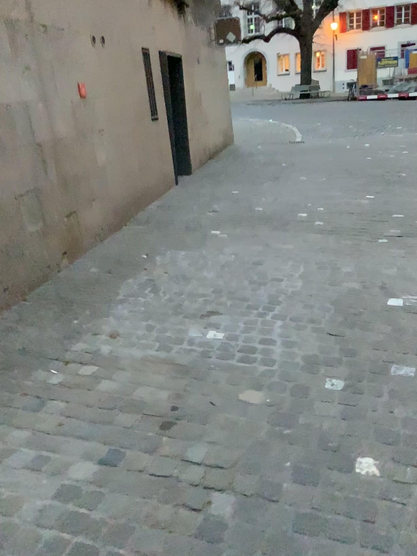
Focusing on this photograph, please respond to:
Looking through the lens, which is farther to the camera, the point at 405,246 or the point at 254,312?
the point at 405,246

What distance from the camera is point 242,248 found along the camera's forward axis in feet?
14.9

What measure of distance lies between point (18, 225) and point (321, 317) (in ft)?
6.89

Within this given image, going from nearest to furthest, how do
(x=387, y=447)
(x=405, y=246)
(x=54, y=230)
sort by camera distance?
1. (x=387, y=447)
2. (x=54, y=230)
3. (x=405, y=246)

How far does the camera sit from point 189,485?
1908 mm

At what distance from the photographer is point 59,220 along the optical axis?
4240mm

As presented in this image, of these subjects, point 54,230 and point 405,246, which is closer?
point 54,230

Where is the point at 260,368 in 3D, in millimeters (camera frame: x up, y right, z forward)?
(-444, 254, 2666)

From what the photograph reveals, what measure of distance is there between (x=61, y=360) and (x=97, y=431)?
2.26 feet

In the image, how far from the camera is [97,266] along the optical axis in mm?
4254

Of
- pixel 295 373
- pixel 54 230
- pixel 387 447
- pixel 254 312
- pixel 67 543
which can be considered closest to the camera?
pixel 67 543

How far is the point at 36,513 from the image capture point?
1802mm

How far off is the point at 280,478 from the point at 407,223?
3648mm

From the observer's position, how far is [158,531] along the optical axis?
1.72m

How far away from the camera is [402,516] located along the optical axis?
1755mm

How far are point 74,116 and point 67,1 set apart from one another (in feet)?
3.26

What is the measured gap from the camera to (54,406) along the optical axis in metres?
2.39

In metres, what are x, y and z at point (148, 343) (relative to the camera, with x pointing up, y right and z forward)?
(-0.36, -0.33, 2.97)

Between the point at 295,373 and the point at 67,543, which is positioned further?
the point at 295,373

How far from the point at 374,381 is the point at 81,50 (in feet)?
12.9

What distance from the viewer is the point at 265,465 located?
2002 mm

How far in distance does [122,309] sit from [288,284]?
1.16 m

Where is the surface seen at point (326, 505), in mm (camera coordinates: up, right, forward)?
(-749, 388, 1807)
